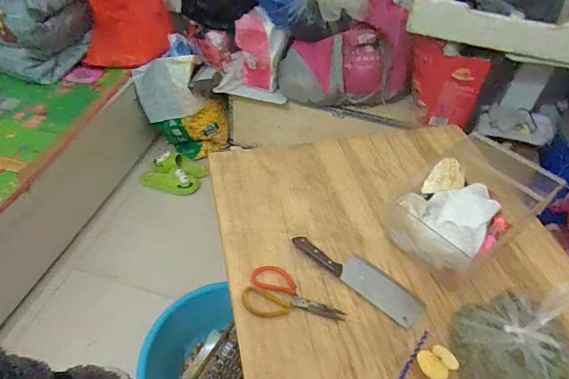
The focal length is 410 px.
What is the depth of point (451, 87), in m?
1.46
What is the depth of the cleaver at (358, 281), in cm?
85.8
